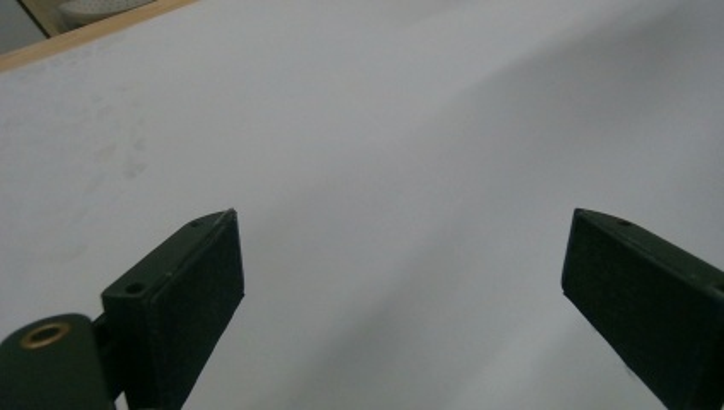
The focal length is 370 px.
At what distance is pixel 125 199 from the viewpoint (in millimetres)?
206

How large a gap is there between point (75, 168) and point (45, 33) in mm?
1211

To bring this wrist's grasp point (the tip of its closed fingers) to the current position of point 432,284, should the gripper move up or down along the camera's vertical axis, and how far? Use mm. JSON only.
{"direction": "down", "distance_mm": 27}

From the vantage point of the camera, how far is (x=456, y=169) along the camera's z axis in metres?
0.201

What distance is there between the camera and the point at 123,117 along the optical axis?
0.250 m

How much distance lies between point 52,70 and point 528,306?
1.233 ft

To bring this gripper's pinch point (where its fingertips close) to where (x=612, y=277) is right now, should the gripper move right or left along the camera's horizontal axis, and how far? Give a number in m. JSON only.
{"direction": "right", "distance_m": 0.045}

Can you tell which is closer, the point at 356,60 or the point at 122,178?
the point at 122,178

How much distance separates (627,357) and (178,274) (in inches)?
3.66

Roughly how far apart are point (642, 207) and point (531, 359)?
98mm

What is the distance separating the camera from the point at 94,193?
210mm

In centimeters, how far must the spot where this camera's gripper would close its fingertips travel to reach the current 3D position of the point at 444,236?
7.0

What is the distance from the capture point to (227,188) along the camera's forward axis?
205mm

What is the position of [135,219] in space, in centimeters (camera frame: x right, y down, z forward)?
(-12.1, 0.8, 19.7)

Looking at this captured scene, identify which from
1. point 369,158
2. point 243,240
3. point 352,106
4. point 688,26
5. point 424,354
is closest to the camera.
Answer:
point 424,354

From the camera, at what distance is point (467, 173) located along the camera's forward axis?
7.81 inches

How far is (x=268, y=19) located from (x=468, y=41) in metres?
0.168

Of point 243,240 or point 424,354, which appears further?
point 243,240

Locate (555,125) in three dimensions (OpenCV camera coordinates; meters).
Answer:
(0.112, -0.046, 0.215)

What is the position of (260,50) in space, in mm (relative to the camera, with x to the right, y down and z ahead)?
(-79, -120, 287)

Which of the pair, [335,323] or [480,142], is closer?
[335,323]

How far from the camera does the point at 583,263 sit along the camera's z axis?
3.53 inches

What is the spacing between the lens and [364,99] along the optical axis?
0.791 ft

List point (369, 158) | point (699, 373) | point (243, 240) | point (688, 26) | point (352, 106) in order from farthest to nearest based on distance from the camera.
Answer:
point (688, 26) > point (352, 106) > point (369, 158) > point (243, 240) > point (699, 373)

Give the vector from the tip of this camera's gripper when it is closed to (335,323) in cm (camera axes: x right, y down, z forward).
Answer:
(-2.1, 4.2, 4.1)

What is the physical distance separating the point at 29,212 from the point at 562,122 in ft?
1.010

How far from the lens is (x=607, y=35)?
26.5 cm
